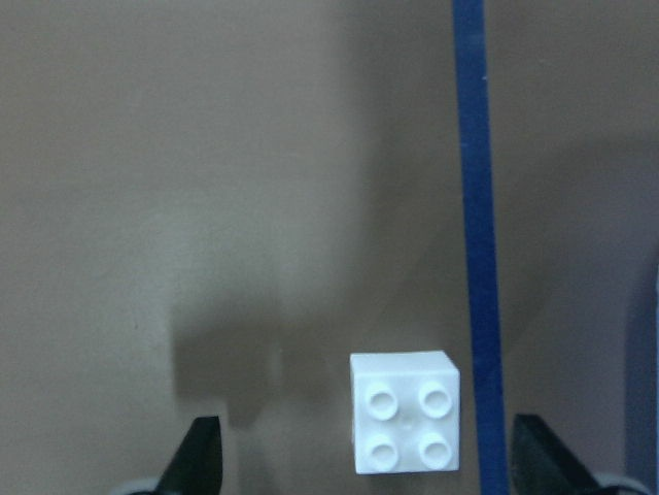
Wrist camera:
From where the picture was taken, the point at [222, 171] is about 0.16 m away.
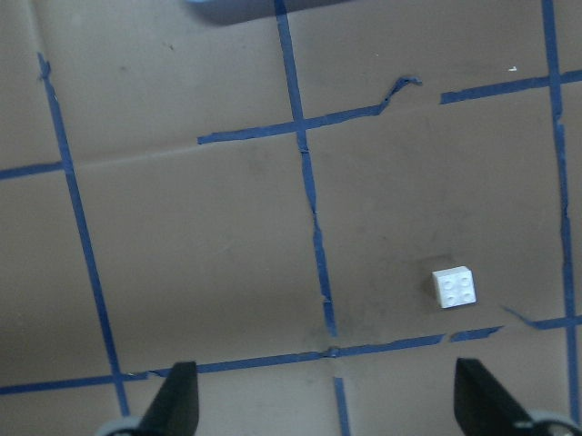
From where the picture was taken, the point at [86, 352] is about 0.46 m away.
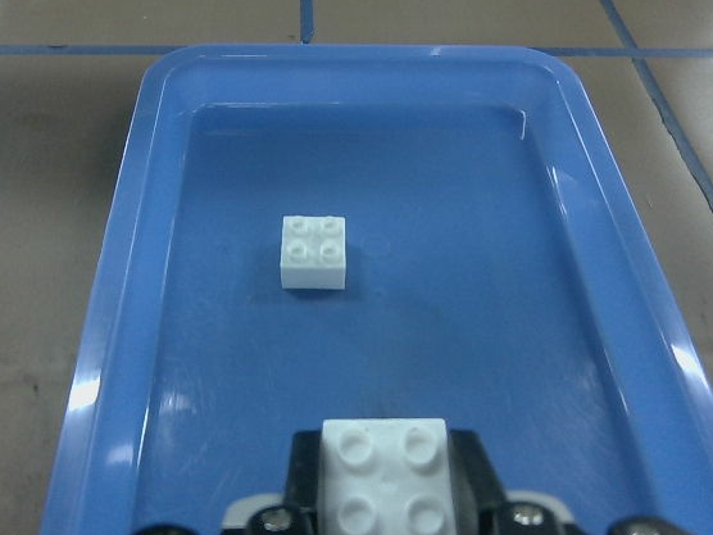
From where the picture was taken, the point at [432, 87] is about 0.38 m away.
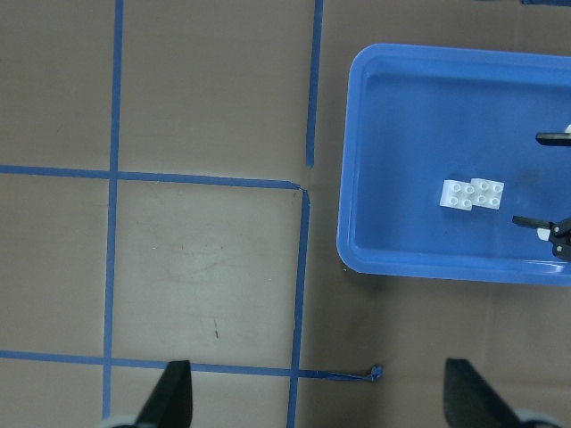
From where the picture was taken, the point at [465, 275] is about 0.49 m away.
